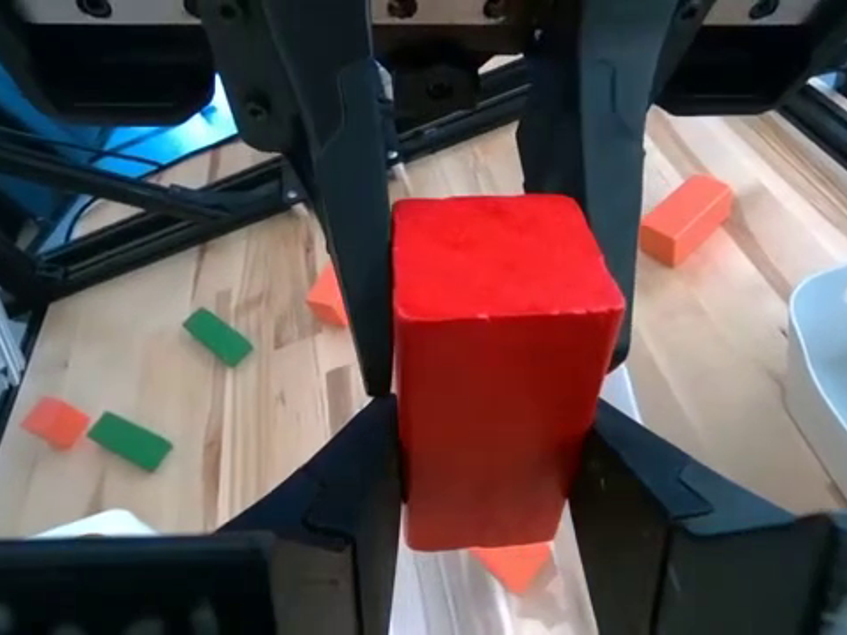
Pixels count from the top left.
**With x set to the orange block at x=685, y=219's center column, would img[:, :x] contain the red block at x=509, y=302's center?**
yes

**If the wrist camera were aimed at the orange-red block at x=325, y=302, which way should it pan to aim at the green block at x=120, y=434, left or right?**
left

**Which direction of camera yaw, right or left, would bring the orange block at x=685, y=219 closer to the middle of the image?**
right

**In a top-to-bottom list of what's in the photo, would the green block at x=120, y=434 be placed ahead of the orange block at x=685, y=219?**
no

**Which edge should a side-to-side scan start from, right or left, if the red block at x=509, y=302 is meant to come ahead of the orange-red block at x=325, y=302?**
right

